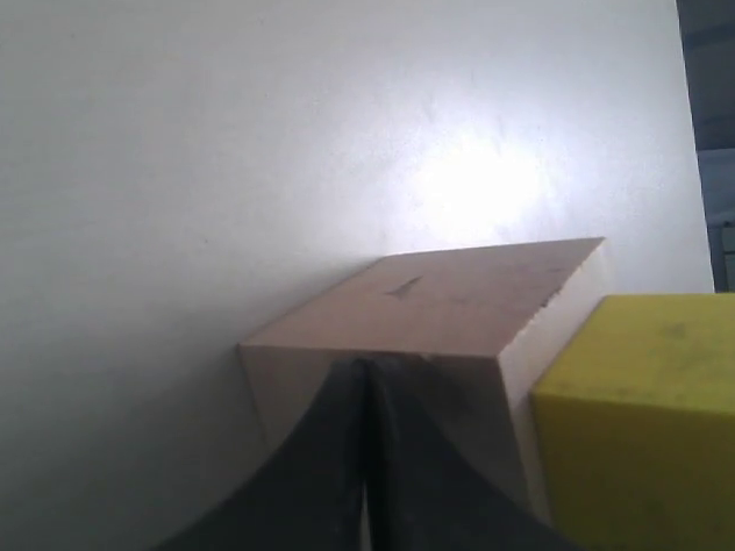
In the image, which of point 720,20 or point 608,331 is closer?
point 608,331

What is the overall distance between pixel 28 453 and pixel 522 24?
13.01 inches

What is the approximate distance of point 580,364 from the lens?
0.405ft

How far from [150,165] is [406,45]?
13.8 centimetres

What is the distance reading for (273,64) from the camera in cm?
18.0

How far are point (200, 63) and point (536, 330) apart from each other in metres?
0.115

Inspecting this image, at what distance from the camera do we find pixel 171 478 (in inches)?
5.74

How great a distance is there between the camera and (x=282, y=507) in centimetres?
6.8

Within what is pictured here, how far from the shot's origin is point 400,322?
0.137 meters

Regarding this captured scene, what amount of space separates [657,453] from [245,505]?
7.7cm

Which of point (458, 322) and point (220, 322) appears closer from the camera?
point (458, 322)

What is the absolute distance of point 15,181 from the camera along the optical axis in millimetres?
121

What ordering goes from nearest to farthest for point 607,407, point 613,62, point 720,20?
point 607,407 → point 613,62 → point 720,20

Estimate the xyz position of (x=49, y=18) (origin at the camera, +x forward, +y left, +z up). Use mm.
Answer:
(127, 71, 58)

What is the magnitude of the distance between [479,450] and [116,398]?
83 millimetres

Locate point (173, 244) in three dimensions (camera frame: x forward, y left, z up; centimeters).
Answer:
(14.9, 5.0, 0.8)

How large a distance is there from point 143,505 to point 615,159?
0.446m

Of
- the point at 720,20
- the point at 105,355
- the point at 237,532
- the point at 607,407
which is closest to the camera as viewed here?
the point at 237,532

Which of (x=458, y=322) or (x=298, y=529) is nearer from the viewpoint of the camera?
(x=298, y=529)

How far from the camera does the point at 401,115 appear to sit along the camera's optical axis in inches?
9.22

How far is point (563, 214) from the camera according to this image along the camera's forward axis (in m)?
0.373

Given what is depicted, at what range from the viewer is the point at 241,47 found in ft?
0.557

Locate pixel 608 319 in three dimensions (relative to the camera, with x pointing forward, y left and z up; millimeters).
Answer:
(144, -60, -11)
